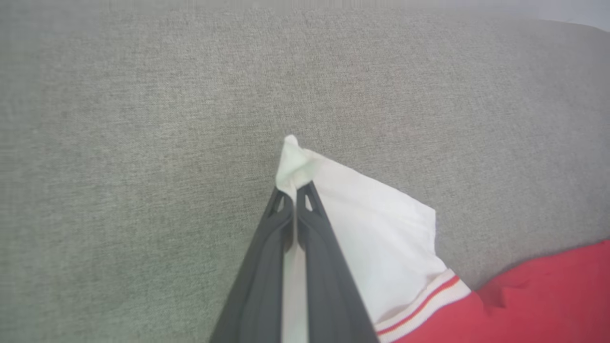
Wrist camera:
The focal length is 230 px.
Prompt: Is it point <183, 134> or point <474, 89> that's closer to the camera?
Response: The closer one is point <183, 134>.

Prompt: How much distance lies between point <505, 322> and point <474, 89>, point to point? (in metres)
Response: Best guess: 0.191m.

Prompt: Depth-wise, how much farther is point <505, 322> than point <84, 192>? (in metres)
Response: Around 0.029m deeper.

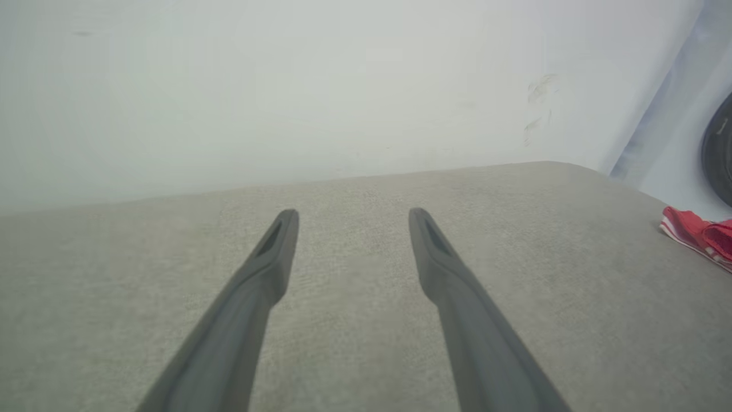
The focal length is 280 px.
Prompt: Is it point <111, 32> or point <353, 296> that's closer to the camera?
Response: The closer one is point <353, 296>.

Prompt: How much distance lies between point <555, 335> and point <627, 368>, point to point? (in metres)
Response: Best guess: 0.047m.

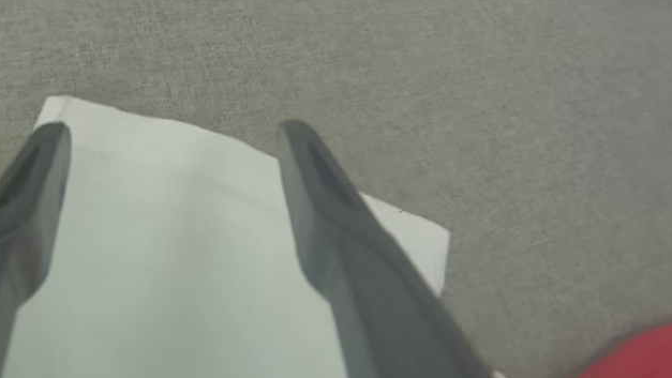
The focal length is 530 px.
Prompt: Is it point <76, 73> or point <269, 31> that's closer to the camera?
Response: The closer one is point <76, 73>.

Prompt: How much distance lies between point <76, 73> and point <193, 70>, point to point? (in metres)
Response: Best guess: 0.043m.

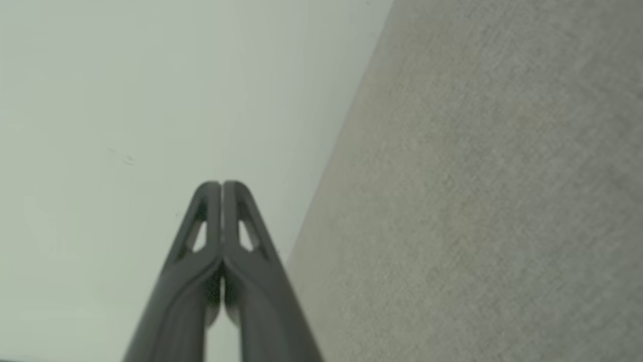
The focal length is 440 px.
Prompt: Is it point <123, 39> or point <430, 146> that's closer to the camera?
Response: The closer one is point <430, 146>.

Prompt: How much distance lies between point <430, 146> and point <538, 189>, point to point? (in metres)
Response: Best guess: 0.085m.

